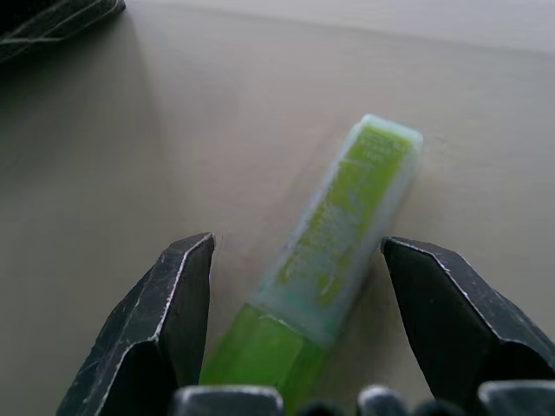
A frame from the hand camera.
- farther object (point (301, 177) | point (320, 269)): point (301, 177)
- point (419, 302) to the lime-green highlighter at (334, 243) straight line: 1.1 in
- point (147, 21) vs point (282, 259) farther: point (147, 21)
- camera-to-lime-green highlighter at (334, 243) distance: 3.9 in
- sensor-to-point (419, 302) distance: 3.2 in
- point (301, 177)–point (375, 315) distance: 2.1 in
